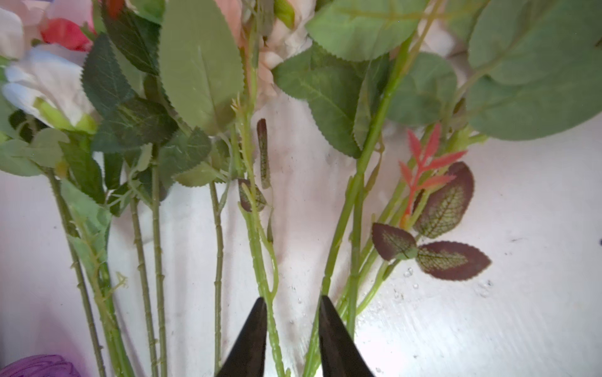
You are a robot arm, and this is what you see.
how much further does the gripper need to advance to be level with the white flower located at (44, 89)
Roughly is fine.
0.10 meters

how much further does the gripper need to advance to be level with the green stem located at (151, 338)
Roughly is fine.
0.04 meters

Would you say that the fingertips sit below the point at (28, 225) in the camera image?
Yes

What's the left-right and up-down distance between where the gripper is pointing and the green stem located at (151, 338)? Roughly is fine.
Left by 0.11 meters, down by 0.10 meters

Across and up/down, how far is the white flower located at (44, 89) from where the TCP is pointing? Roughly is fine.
Left by 0.16 meters, up by 0.08 meters

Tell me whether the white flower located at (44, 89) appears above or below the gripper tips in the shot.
Above

